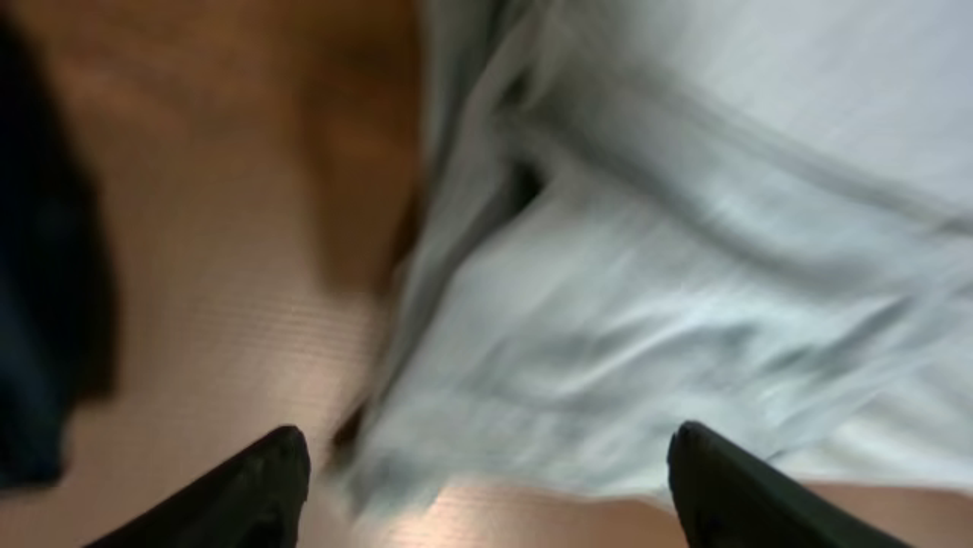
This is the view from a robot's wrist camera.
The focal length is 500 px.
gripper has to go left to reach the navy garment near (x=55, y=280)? Yes
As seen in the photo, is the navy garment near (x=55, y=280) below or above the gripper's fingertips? Above
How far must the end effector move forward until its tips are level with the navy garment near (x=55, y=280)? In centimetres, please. 3.9
